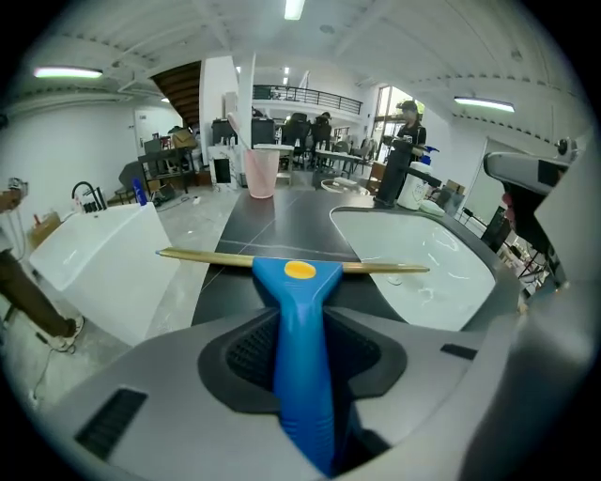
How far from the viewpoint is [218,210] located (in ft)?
6.554

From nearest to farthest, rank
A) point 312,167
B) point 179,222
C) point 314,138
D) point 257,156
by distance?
point 257,156, point 179,222, point 314,138, point 312,167

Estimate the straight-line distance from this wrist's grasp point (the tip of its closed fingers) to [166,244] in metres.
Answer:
1.343

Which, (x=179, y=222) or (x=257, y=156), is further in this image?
(x=179, y=222)

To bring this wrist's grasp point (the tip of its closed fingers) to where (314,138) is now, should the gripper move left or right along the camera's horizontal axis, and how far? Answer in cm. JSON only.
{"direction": "right", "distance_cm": 31.6}

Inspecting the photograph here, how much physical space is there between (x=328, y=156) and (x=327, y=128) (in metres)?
0.666

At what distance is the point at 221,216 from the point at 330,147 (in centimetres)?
274.6

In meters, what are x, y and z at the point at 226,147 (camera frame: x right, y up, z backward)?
(-1.287, 1.585, -2.114)

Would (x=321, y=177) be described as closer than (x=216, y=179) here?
No

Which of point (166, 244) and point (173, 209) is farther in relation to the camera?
point (173, 209)

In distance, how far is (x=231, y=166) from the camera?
233.1 cm

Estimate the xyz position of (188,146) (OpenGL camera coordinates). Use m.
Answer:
(-2.460, 2.026, -2.346)

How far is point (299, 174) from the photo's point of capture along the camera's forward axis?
3291mm

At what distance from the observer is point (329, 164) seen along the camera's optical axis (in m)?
3.413

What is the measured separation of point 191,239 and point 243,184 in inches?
72.80

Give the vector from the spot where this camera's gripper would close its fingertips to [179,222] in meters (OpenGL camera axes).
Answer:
(-1.715, 0.276, -1.567)

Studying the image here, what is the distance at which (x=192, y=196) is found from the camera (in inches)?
91.79

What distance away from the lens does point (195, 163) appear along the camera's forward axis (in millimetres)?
2682

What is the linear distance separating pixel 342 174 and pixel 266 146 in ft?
6.145

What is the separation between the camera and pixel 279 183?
3.177m

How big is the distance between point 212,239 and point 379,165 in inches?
140.65

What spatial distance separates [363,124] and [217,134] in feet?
23.185

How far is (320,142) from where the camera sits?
278.9 centimetres

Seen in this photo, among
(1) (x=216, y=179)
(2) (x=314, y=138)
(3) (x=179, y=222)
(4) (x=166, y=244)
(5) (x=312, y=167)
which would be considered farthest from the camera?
(5) (x=312, y=167)

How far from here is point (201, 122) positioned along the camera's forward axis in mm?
2241

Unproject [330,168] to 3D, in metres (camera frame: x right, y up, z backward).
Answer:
(0.763, 1.757, -3.376)
